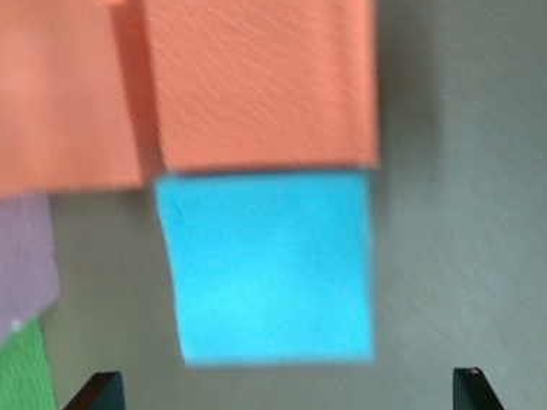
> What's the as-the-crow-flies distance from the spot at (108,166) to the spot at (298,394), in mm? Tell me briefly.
Somewhere around 141 millimeters.
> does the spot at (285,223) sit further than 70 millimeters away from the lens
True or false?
true
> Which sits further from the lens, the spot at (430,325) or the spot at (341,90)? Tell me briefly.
Looks like the spot at (430,325).
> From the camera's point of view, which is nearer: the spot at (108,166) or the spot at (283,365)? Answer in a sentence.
The spot at (108,166) is nearer.
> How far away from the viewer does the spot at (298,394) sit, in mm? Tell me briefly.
About 250 millimeters.
